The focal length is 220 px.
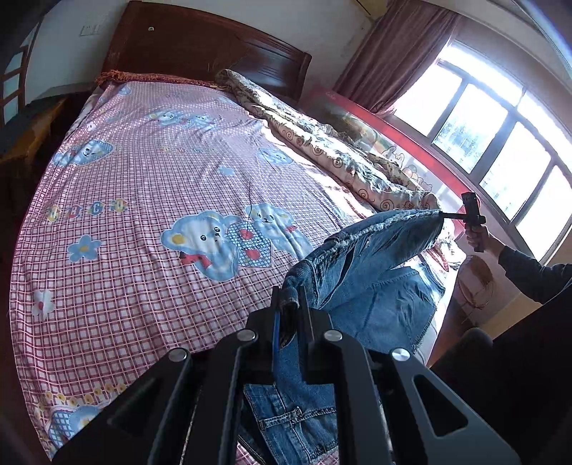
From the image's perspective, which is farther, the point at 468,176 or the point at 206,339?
the point at 468,176

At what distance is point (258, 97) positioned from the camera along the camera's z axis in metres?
1.085

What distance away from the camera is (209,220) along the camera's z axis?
0.385 meters

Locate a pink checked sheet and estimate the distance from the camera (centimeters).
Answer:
(143,186), 36.3 centimeters

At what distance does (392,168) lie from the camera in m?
1.205

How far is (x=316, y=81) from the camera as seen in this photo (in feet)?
6.373

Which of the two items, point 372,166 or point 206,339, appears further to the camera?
point 372,166

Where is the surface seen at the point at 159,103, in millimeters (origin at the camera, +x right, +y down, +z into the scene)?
(-540, -586, 692)

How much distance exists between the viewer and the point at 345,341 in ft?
0.235

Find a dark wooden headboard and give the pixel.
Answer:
(200, 47)

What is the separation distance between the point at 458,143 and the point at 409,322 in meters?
2.015

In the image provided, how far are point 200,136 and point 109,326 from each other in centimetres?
64.2

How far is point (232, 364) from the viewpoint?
6.1 centimetres

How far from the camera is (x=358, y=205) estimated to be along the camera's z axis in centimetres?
76.9

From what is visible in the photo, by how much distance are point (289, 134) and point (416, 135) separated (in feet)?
5.228

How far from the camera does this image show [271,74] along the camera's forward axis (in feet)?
5.151

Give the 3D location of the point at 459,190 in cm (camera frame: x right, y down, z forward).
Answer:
(111.1, -31.7, 104.7)

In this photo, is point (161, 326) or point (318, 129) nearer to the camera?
point (161, 326)

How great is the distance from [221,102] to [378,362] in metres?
1.218
